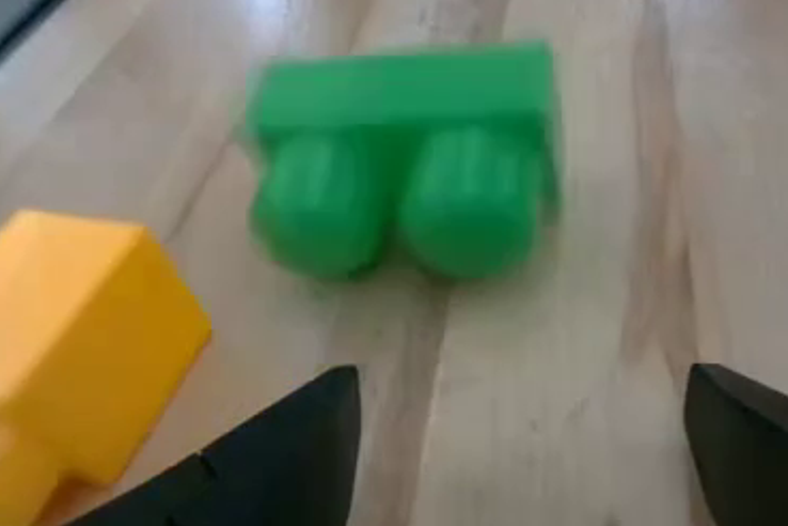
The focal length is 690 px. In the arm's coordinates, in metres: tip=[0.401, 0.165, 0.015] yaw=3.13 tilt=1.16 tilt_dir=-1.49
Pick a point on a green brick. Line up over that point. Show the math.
Green brick: pixel (404, 140)
Spot straight below the gripper: (531, 436)
Gap right in the image: about -0.017 m
Gap up in the image: about 0.050 m
Image right, in the arm's axes = (cos(yaw), sin(yaw)) = (cos(3.13), sin(3.13)) = (-1.000, 0.012)
Image up, in the arm's axes = (-sin(yaw), cos(yaw)) = (-0.012, -1.000)
Move = gap right * image right + gap up * image up = -0.017 * (-1.000, 0.012) + 0.050 * (-0.012, -1.000) = (0.016, -0.050) m
Target = tip + move = (0.401, 0.165) + (0.016, -0.050) = (0.417, 0.115) m
Length of the move = sqrt(0.016^2 + (-0.050)^2) = 0.052 m
Lined up to begin with (within 0.02 m)? 0.052 >= 0.02, so no
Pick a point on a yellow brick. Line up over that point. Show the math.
Yellow brick: pixel (37, 366)
Spot straight below the gripper: (531, 436)
Gap right in the image: about -0.073 m
Gap up in the image: about 0.001 m
Image right, in the arm's axes = (cos(yaw), sin(yaw)) = (cos(3.13), sin(3.13)) = (-1.000, 0.012)
Image up, in the arm's axes = (-sin(yaw), cos(yaw)) = (-0.012, -1.000)
Move = gap right * image right + gap up * image up = -0.073 * (-1.000, 0.012) + 0.001 * (-0.012, -1.000) = (0.073, -0.002) m
Target = tip + move = (0.401, 0.165) + (0.073, -0.002) = (0.474, 0.163) m
Length of the move = sqrt(0.073^2 + (-0.002)^2) = 0.073 m
Lined up to begin with (within 0.02 m)? 0.073 >= 0.02, so no
